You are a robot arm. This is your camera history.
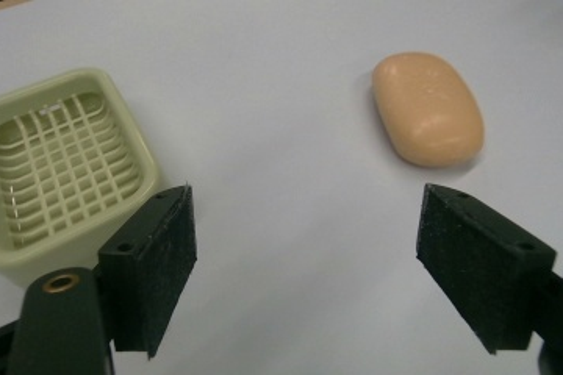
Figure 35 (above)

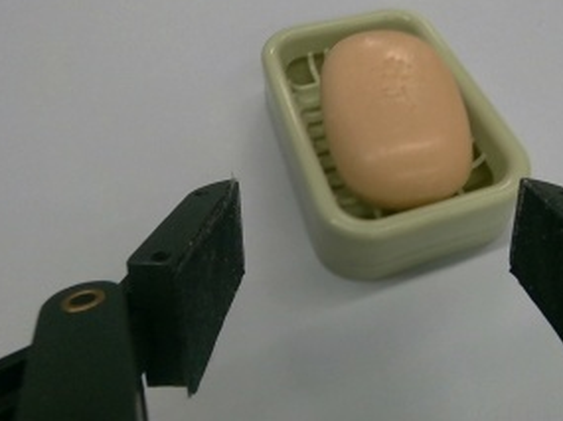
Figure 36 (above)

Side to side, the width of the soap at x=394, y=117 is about 54 millimetres.
